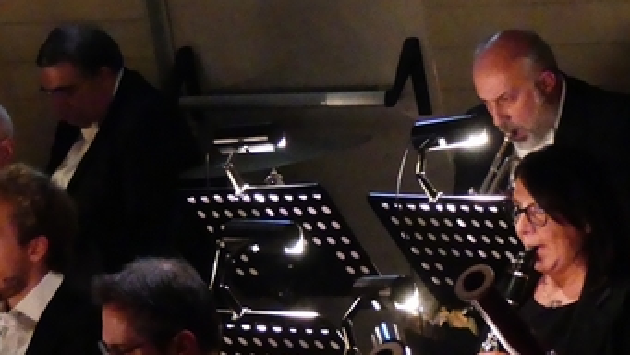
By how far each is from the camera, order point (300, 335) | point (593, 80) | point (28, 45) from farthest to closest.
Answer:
point (28, 45) > point (593, 80) > point (300, 335)

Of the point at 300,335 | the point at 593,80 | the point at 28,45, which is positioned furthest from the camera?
the point at 28,45

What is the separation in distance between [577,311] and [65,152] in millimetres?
4582

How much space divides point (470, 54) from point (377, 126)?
1072 millimetres

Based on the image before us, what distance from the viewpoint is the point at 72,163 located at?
11634mm

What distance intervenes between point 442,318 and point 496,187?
1.45 feet

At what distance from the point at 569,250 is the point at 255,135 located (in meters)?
2.75

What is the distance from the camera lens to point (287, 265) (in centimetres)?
1005

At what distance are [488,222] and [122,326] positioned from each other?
1.52 metres

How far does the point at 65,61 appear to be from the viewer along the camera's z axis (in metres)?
11.4

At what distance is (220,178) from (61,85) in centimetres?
66

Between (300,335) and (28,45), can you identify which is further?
(28,45)

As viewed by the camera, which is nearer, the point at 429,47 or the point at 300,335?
the point at 300,335

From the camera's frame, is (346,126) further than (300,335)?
Yes

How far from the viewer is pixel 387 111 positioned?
12.8m

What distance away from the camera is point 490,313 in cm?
628

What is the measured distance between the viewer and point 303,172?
43.2 ft

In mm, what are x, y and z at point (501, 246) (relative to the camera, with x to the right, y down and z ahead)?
(446, 166, 8428)

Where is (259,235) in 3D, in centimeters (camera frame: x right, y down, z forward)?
(-14, 15, 908)

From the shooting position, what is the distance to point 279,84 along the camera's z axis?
13.2m

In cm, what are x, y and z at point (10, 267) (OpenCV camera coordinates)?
(-73, 21, 844)

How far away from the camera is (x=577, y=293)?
25.1 feet

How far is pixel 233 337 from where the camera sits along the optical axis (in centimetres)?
851
